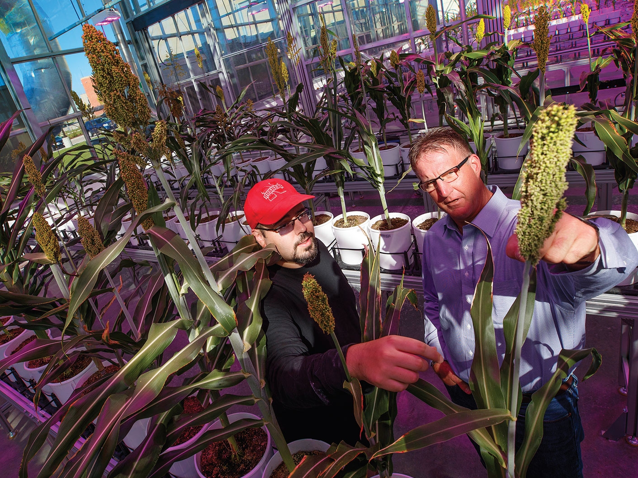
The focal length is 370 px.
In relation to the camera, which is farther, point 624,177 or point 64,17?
point 64,17

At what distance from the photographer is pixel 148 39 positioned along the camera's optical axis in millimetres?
6790

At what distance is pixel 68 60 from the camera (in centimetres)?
641

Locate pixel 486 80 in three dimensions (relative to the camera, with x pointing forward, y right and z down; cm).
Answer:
(173, 78, -74)

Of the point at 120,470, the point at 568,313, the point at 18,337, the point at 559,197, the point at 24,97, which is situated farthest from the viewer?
the point at 24,97

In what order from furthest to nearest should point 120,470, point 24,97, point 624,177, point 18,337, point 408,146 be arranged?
point 24,97 > point 408,146 > point 18,337 > point 624,177 > point 120,470

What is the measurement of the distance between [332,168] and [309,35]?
124 inches

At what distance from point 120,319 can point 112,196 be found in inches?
20.4

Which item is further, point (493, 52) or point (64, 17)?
point (64, 17)

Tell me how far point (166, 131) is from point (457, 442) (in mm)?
1814

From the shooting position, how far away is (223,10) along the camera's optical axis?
18.5 ft

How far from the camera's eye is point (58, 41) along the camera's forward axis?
6.31m

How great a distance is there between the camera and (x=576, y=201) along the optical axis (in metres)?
3.29

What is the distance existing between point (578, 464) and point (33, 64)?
25.9 feet

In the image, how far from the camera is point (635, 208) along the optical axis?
288cm

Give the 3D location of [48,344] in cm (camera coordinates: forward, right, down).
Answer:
(113, -80, 31)

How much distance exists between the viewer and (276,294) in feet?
3.60

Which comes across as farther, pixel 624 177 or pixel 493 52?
pixel 493 52

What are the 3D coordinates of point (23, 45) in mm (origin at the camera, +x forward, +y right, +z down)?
(5854, -4555, -2989)

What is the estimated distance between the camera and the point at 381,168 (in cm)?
186

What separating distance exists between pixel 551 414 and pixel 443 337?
1.10 ft

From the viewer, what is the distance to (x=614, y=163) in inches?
52.8

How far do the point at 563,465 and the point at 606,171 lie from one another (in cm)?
126
